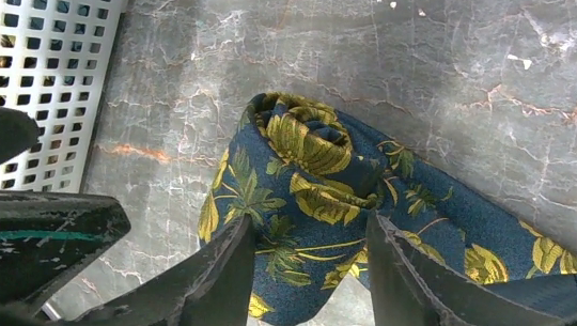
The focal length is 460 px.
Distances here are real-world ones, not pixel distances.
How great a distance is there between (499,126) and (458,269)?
2.25 inches

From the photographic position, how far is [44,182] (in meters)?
0.294

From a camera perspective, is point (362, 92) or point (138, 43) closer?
point (362, 92)

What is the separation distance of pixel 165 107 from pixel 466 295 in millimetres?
235

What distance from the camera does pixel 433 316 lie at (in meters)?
0.070

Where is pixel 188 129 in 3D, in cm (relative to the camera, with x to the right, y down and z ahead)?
(-5.8, -1.9, 27.3)

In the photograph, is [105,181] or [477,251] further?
[105,181]

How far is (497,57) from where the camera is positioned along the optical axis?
173 millimetres

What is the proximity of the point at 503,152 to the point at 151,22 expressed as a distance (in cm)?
21.5

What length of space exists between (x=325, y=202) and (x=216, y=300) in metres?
0.064

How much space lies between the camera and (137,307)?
78 mm

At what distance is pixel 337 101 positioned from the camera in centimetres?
21.5

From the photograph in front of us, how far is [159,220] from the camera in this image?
0.961 feet

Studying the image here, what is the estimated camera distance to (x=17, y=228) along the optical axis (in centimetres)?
11.5

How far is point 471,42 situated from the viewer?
0.178 metres

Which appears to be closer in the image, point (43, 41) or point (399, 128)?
point (399, 128)

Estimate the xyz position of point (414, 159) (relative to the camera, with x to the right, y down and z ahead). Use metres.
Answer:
(0.052, -0.001, 0.190)

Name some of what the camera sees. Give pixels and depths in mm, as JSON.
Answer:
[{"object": "small coil", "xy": [308, 142], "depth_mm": 154}]
